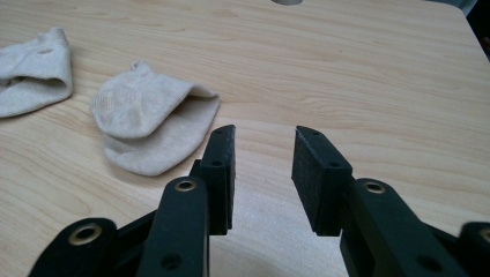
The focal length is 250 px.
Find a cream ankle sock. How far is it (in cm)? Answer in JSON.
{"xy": [154, 111], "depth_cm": 17.9}
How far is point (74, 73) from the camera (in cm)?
24.0
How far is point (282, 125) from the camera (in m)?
0.201
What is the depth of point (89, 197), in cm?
15.5
